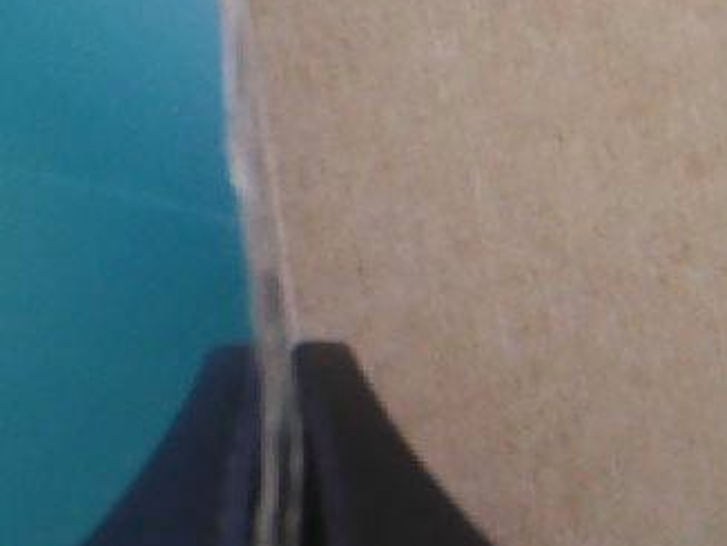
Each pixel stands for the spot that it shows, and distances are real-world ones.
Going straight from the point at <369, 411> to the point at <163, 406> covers 207 millimeters.
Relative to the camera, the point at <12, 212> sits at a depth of 300 millimeters.
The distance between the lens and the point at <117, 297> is 299 millimeters.
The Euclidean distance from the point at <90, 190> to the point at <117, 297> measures 30 millimeters.
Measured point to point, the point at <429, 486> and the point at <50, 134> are 232 millimeters apart.
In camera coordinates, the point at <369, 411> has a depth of 102 millimeters.
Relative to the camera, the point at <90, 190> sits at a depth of 297 millimeters.
